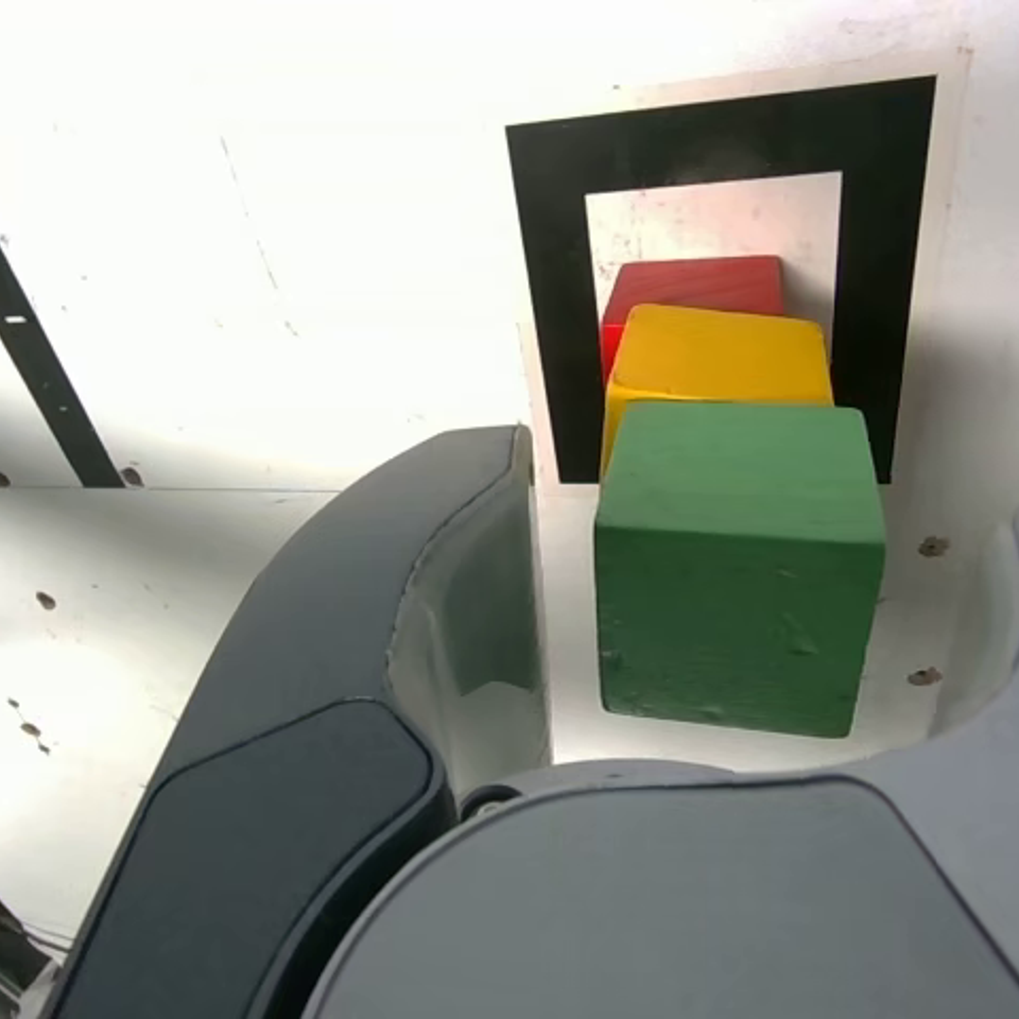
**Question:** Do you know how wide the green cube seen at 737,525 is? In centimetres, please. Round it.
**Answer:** 4 cm

